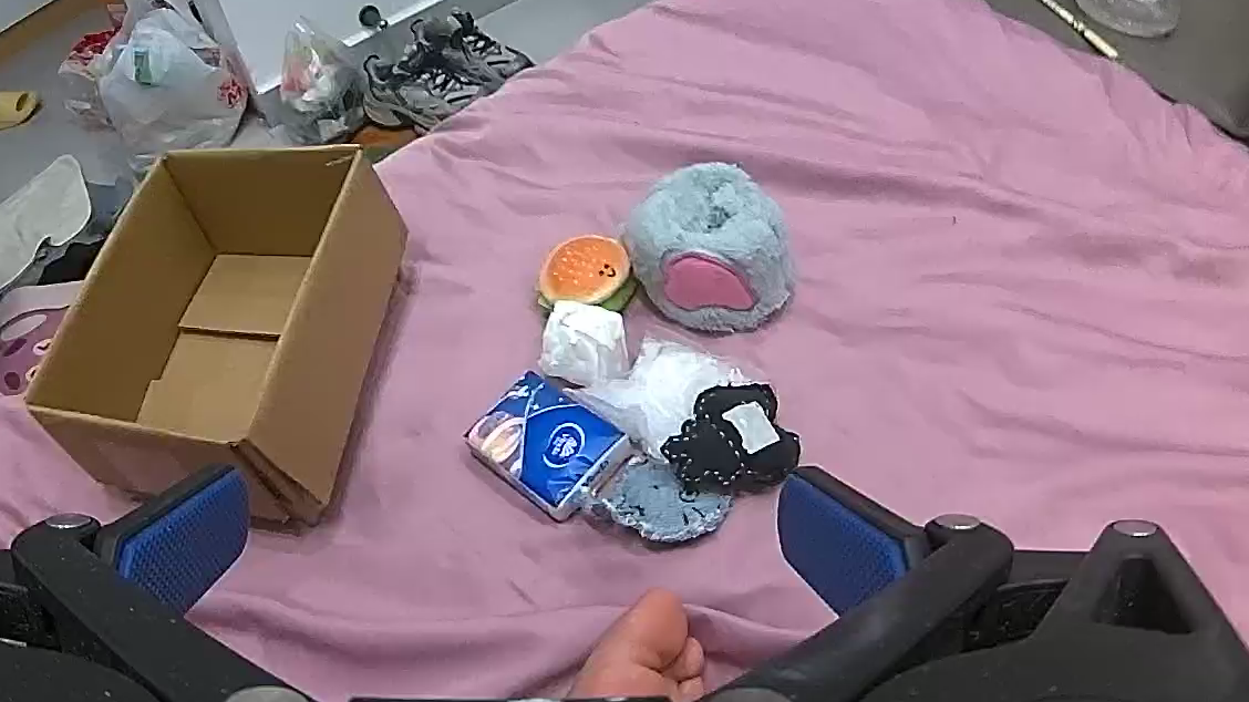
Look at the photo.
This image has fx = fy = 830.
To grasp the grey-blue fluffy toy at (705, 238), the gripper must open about 0.079 m.
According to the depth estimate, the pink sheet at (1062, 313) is 0.364 m from the camera.
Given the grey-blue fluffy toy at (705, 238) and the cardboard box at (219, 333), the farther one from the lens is the cardboard box.
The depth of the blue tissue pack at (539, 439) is 0.376 m.
